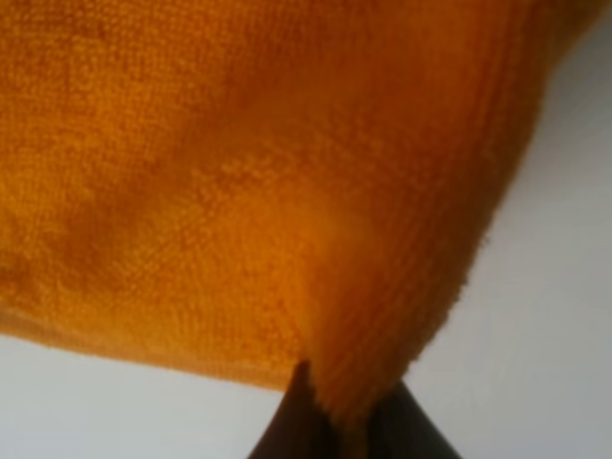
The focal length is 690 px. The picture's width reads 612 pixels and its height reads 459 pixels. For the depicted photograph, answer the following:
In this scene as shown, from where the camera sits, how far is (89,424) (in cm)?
18.5

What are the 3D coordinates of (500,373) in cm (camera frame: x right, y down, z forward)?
(4.4, 3.3, 15.9)

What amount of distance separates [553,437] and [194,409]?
88mm

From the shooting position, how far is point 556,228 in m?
0.14

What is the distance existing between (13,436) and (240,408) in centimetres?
6.5

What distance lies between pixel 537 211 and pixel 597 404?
0.179ft

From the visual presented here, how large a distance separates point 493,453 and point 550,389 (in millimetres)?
26

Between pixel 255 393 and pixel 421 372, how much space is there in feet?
0.14

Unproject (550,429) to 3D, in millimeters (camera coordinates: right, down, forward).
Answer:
(58, 48, 168)

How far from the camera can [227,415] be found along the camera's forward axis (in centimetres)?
17.8

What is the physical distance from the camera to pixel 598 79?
0.12 meters

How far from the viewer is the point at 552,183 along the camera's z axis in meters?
0.13

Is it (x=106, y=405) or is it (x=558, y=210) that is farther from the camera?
(x=106, y=405)

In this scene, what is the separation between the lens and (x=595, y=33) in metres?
0.12

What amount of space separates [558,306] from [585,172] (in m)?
0.03

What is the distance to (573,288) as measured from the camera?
14.4 centimetres

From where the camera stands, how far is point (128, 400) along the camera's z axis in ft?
0.58

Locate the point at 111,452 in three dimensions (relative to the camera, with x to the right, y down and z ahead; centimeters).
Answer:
(-5.2, 6.0, 19.0)

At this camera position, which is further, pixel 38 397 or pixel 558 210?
pixel 38 397

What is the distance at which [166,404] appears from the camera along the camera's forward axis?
0.584 feet
